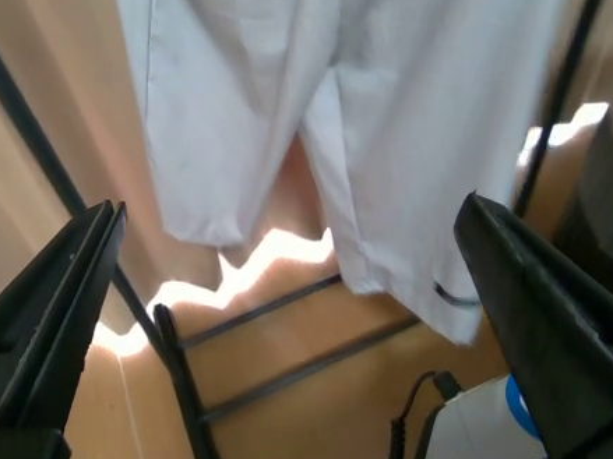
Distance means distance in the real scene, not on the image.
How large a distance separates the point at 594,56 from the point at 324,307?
2.358 ft

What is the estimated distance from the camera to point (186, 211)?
2.387 feet

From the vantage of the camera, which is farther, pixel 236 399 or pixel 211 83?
pixel 236 399

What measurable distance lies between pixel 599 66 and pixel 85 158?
3.273ft

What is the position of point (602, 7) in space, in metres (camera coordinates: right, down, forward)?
(0.516, -0.392, 0.874)

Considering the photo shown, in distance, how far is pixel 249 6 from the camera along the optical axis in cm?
45.6

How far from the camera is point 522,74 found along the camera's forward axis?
1.236 ft

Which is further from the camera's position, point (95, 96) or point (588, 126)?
point (588, 126)

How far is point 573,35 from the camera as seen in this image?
2.516 feet

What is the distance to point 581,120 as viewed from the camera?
1089mm

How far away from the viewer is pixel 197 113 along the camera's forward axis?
2.000 feet

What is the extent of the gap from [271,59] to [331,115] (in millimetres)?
97

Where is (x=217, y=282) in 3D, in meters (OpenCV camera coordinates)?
(-0.197, 0.113, 0.975)

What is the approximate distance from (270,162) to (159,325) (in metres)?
0.520

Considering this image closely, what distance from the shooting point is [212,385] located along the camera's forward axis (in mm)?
874

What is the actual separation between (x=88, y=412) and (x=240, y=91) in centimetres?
71.0

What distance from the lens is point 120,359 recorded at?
93.0 centimetres

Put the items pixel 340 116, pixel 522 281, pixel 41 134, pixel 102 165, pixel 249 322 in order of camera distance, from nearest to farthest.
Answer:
pixel 522 281, pixel 41 134, pixel 340 116, pixel 102 165, pixel 249 322

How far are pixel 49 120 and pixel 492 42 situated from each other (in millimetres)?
578

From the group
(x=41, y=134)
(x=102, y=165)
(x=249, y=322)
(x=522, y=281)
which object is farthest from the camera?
(x=249, y=322)

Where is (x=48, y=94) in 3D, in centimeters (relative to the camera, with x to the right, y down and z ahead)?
(-36.8, -19.4, 61.3)

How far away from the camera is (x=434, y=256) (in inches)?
22.24

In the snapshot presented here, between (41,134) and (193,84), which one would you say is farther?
(193,84)
